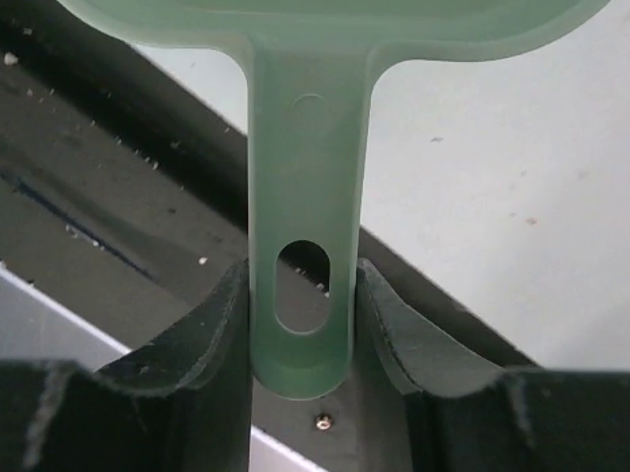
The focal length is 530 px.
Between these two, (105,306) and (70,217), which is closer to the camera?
(70,217)

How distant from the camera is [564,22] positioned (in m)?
0.102

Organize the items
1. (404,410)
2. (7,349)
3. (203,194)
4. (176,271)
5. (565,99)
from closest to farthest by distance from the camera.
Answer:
(404,410) < (565,99) < (203,194) < (176,271) < (7,349)

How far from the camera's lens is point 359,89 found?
107 millimetres

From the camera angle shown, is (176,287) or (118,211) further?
(176,287)

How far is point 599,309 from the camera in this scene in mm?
260

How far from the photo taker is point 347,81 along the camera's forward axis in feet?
0.349

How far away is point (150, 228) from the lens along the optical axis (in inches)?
10.59

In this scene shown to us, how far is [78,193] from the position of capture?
0.863 ft

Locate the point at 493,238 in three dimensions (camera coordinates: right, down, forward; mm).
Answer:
(83, 1, 246)

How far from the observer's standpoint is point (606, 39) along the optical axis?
0.191 metres

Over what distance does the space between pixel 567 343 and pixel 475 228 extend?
86 millimetres

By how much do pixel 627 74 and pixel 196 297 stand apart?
22.7 centimetres

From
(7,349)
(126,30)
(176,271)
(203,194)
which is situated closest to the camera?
(126,30)

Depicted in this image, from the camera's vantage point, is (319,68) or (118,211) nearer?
(319,68)

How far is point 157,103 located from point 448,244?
15.2 cm

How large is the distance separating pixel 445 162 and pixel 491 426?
19.6cm

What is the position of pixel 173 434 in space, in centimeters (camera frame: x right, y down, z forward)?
(-1.4, 1.9, 5.1)

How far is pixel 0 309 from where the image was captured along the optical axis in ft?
1.046

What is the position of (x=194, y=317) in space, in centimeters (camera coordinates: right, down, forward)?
(-2.3, 1.5, 10.0)

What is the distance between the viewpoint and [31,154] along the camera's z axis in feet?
0.835

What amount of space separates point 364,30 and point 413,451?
0.263ft

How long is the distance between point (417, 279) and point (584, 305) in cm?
8.2
